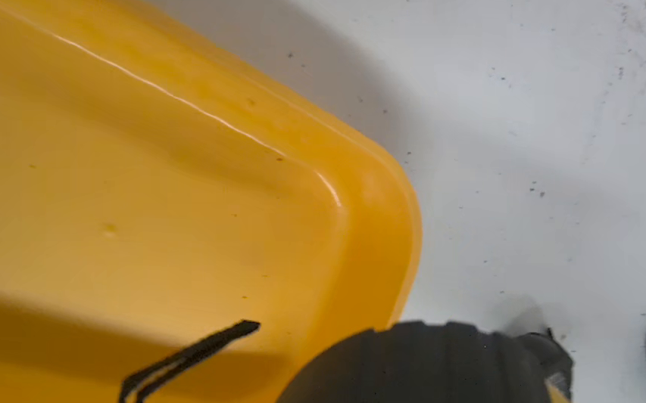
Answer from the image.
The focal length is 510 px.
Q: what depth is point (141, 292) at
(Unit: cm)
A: 27.2
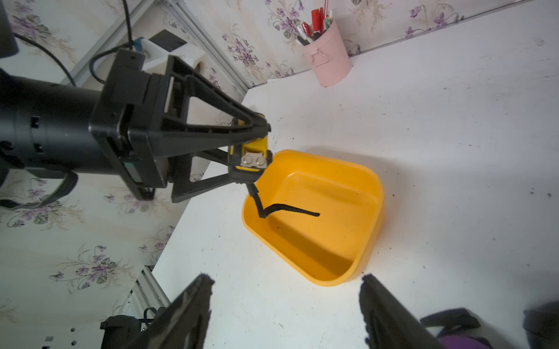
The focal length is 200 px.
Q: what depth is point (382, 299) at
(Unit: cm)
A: 7.6
